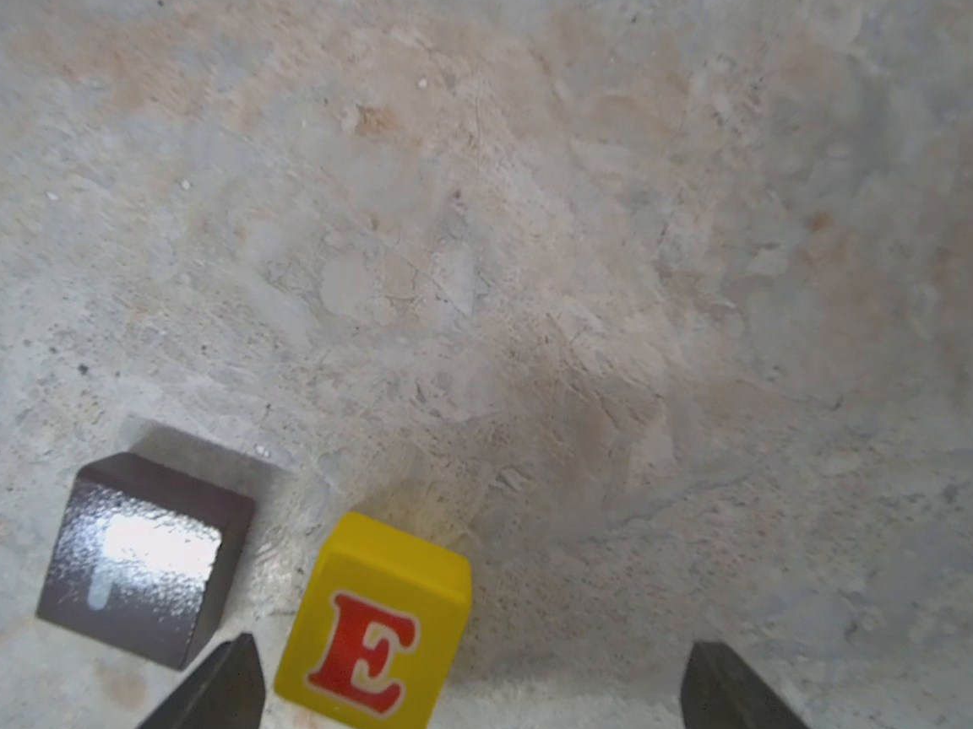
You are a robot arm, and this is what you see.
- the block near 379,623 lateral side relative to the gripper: Left.
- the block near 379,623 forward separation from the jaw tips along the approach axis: 0.01 metres.
